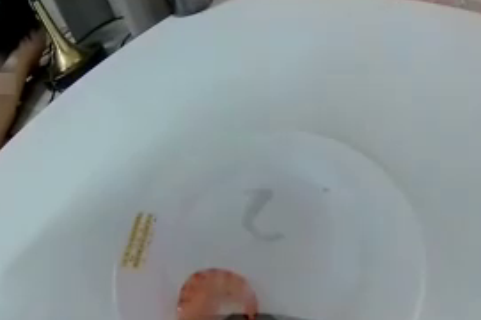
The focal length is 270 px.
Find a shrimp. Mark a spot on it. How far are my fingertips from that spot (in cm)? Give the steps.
Where the fingertips would meet: pixel (232, 310), depth ≈ 10.7 cm
Shrimp: pixel (215, 290), depth ≈ 11.8 cm
Forward = object depth − fingertip depth = 11.8 − 10.7 = 1.1 cm
Right of the fingertips ≈ -0.8 cm
Down from the fingertips ≈ -0.4 cm
Total distance = √(forward² + right² + down²) = √(1.1² + (-0.8)² + (-0.4)²) = 1.4 cm
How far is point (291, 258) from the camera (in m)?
0.120
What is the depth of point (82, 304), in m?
0.127
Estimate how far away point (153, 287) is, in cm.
12.0
